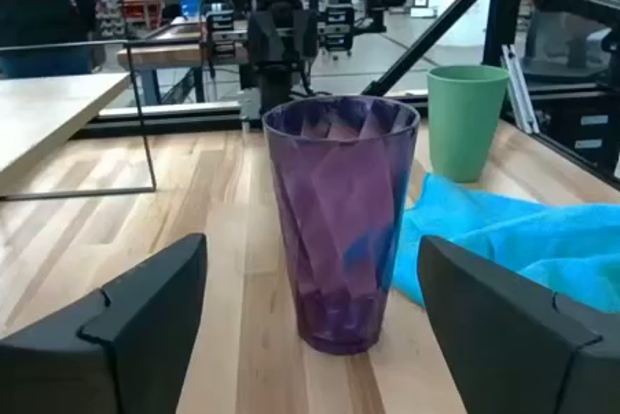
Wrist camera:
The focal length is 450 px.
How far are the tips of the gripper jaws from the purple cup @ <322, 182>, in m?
0.131
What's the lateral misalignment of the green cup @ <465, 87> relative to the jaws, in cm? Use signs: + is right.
+18.2
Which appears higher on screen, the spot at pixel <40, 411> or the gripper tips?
the gripper tips
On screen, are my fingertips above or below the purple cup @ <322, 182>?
below
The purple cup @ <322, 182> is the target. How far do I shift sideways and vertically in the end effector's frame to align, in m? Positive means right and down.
+0.012, +0.027
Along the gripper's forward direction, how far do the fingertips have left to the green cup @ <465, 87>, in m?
0.374
